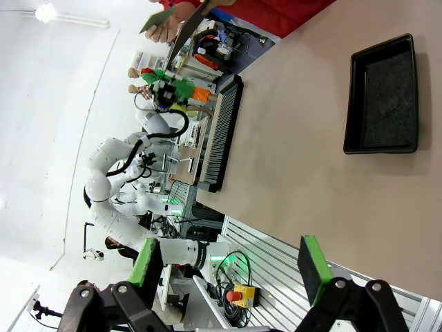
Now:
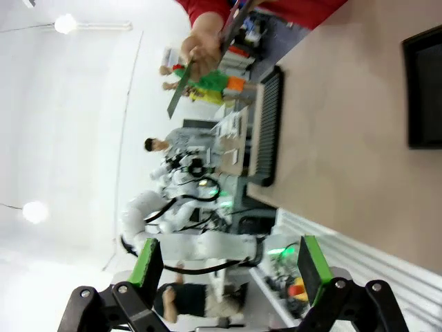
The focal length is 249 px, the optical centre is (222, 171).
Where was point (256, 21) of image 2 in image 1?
[230, 34]
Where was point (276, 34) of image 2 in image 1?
[248, 50]
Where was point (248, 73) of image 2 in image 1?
[215, 86]
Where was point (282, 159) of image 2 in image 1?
[230, 166]
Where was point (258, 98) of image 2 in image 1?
[216, 107]
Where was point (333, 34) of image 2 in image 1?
[292, 49]
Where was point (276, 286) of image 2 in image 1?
[217, 293]
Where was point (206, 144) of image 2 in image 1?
[164, 152]
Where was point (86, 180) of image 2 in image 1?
[42, 175]
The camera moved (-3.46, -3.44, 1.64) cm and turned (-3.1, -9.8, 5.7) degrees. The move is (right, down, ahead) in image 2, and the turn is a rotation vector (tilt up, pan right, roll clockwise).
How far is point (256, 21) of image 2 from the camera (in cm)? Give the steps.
In image 1: (230, 34)
Lens distortion: too large to triangulate
Depth by eye ≈ 378.7 cm
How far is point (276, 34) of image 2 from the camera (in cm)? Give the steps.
In image 1: (248, 50)
Lens distortion: too large to triangulate
Depth by eye ≈ 348.8 cm
